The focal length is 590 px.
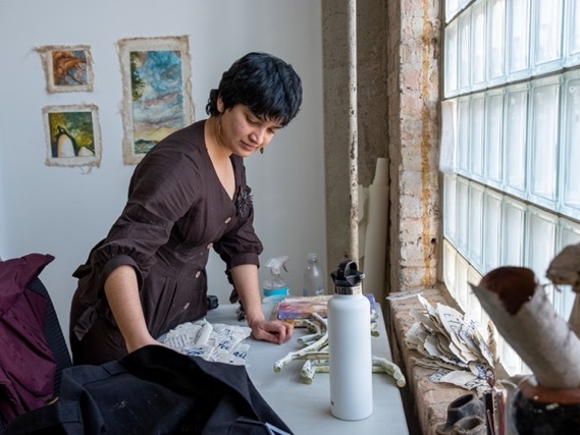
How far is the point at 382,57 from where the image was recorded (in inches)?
94.3

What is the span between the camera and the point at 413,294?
190 cm

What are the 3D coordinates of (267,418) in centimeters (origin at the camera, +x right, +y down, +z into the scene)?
(-4, 33, 96)

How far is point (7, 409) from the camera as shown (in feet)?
4.87

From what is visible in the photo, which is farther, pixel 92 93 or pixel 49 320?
pixel 92 93

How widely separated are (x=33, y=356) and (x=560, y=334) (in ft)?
5.09

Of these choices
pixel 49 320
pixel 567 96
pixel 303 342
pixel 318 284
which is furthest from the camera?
pixel 318 284

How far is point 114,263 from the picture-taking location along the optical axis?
1.36m

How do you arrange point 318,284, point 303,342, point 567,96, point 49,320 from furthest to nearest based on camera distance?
1. point 318,284
2. point 49,320
3. point 303,342
4. point 567,96

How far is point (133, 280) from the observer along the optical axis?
1.38 meters

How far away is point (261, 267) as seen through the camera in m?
2.93

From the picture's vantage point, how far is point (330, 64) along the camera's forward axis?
2.65 m

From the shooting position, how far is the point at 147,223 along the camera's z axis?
1.42 metres

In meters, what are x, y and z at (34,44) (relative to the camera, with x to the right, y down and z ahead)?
(-1.26, -0.85, 2.89)

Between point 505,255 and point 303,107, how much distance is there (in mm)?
1729

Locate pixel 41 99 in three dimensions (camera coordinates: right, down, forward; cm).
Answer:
(-124, -59, 292)

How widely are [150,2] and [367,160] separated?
4.33ft

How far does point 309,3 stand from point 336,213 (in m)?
1.00

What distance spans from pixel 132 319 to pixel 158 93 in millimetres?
1748

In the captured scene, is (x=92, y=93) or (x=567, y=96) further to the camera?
(x=92, y=93)

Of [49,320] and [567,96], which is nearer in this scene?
[567,96]

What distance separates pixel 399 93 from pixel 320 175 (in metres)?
0.97

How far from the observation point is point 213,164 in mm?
1640
